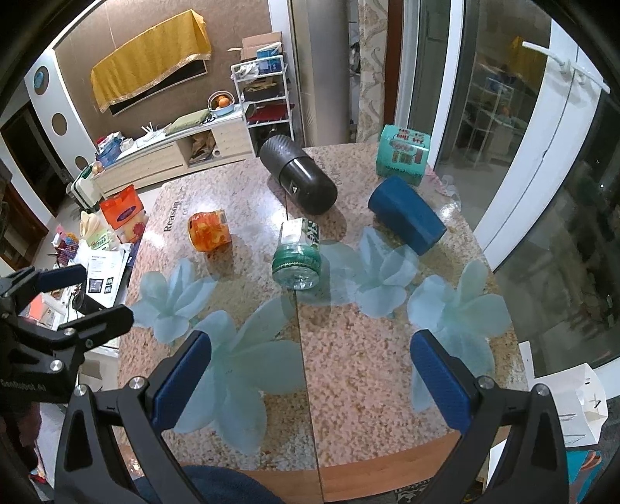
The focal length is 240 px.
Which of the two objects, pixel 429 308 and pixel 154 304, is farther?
pixel 154 304

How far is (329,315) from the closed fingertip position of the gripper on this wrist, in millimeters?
189

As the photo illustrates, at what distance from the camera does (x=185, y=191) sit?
0.486 metres

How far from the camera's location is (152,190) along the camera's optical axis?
1759 millimetres

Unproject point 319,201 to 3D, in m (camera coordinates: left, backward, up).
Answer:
(-0.012, -0.370, 0.098)

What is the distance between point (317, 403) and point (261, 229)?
287 millimetres

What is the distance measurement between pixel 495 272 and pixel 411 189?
63.4cm

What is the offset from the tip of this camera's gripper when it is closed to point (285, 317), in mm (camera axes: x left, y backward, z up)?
(38, -187, -37)

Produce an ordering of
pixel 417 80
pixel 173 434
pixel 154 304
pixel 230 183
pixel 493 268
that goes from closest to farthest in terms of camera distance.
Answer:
1. pixel 173 434
2. pixel 154 304
3. pixel 230 183
4. pixel 493 268
5. pixel 417 80

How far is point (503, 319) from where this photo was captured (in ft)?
0.910

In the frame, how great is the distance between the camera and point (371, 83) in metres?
1.100

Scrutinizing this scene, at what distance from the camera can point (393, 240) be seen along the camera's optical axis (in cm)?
36.9

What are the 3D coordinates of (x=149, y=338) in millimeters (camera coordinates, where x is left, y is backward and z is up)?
(264, -308, -121)

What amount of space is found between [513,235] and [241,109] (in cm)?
180.3

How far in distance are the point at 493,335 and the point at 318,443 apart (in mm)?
288

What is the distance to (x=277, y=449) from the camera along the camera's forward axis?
224mm

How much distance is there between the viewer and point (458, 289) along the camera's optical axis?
31.4 centimetres

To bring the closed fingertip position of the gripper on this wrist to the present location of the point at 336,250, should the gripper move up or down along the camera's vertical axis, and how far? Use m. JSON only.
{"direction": "up", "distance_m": 0.056}

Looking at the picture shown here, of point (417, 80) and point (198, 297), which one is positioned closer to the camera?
point (198, 297)

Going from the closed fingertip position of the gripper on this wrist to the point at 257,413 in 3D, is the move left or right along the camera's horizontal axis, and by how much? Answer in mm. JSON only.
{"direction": "left", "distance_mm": 69}

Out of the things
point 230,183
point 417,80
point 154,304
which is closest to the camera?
point 154,304

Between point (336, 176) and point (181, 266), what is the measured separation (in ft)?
1.127

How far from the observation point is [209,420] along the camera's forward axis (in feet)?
0.803

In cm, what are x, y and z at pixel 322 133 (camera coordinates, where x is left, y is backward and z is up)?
(-7.2, -151.8, 93.0)

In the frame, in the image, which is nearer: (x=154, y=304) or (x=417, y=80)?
(x=154, y=304)

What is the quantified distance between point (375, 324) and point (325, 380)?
0.098 meters

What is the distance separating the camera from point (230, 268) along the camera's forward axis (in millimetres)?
363
